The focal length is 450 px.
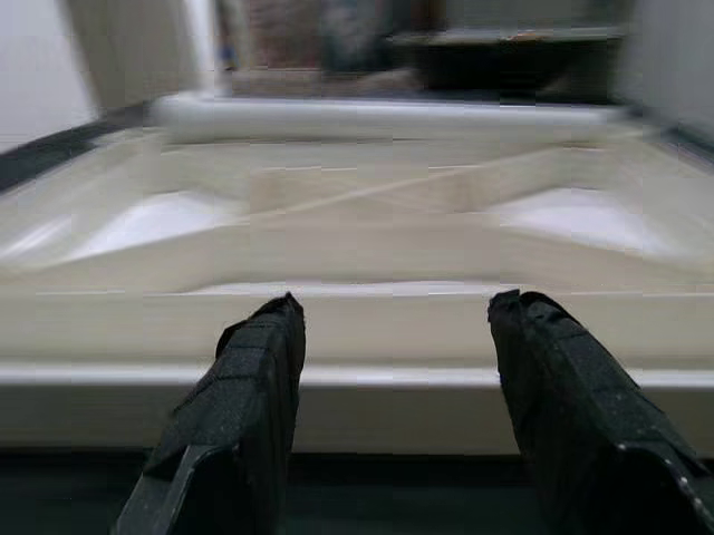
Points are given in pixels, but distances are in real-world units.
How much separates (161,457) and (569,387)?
5.9 centimetres

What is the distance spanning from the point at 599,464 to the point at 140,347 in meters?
0.13

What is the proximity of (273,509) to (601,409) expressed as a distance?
50mm

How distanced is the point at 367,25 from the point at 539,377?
38.27 inches

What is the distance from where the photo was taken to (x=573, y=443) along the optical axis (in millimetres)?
66

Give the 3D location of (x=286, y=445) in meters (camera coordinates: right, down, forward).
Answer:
(-0.012, 0.032, 0.078)

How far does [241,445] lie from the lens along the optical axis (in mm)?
60

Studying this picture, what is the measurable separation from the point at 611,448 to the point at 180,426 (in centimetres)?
5.7

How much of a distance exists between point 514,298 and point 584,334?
19 mm

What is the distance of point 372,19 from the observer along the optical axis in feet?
3.00

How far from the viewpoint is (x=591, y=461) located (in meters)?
0.06

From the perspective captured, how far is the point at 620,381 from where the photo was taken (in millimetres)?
67

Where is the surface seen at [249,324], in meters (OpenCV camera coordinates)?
(-0.020, 0.012, 0.086)

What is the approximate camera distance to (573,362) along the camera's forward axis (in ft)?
0.23

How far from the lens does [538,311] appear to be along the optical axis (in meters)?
0.09

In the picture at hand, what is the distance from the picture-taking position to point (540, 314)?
8.5 centimetres

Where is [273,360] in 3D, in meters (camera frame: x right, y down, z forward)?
(-0.014, 0.017, 0.076)

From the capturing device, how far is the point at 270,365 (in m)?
0.07
